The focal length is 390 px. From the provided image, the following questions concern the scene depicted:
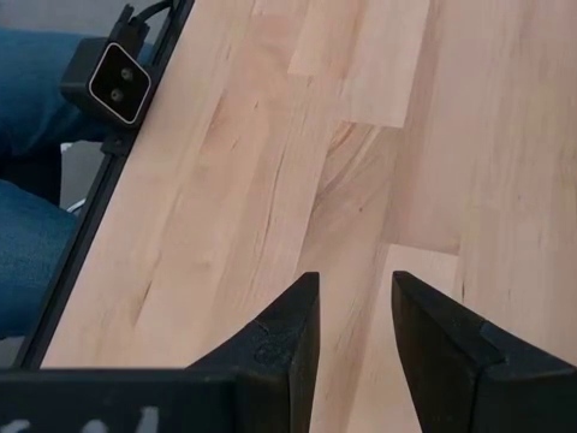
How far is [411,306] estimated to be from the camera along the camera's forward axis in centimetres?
8.5

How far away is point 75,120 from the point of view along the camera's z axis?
576mm

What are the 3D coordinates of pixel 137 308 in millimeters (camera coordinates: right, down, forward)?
(-97, 59, 260)

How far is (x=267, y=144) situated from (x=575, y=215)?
0.643ft

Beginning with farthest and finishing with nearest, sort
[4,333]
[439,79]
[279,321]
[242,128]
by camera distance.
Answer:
[4,333]
[242,128]
[439,79]
[279,321]

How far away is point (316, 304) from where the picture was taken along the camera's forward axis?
8.7cm

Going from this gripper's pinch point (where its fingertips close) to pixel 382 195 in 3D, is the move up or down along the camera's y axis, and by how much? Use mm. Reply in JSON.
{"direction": "up", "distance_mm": 33}

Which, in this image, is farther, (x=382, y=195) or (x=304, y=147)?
(x=304, y=147)

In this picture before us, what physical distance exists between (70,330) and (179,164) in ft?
0.432

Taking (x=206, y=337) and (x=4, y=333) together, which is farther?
(x=4, y=333)

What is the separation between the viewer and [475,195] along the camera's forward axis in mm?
228

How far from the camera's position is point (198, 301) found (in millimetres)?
250

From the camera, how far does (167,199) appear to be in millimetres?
282

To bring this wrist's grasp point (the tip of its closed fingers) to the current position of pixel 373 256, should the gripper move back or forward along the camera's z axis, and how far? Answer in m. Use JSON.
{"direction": "forward", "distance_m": 0.124}

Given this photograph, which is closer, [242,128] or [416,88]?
[416,88]

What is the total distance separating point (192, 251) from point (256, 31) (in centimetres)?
18.1

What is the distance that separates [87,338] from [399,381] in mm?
198

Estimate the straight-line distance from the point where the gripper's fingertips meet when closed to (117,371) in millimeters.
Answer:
79

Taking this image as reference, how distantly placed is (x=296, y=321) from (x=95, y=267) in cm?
24.4

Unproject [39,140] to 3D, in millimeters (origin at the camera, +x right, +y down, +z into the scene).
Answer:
(-355, -109, 588)

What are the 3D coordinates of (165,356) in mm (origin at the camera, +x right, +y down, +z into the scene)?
(-74, 85, 244)

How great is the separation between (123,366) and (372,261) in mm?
166

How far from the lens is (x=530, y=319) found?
199 millimetres

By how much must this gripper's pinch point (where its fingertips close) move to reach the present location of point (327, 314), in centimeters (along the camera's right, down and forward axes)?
(0.4, 3.7, 11.9)

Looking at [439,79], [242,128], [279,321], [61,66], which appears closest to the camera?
[279,321]

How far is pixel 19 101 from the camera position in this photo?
0.541 meters

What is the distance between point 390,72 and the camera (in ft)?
0.892
